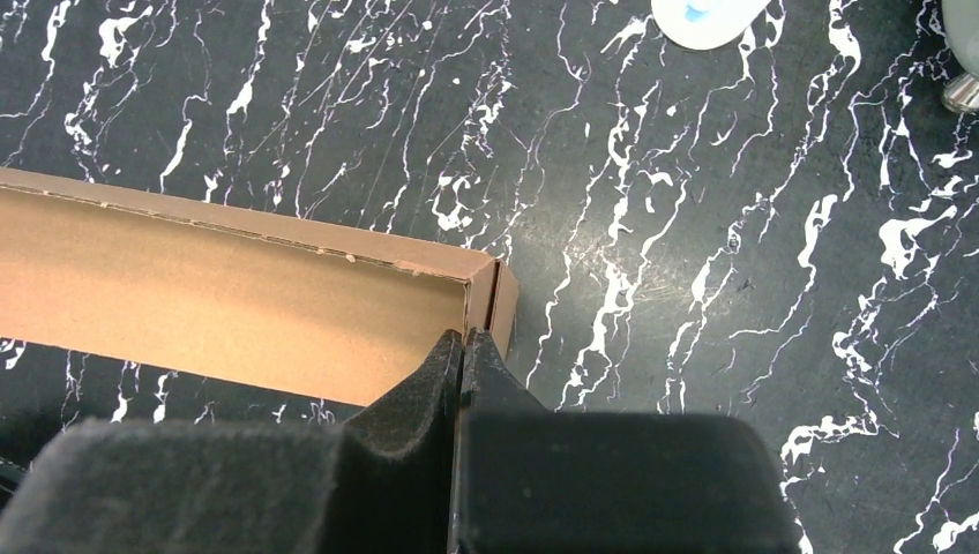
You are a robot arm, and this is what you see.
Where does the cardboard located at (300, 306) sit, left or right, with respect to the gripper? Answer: left
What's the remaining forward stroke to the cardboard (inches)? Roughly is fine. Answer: 1
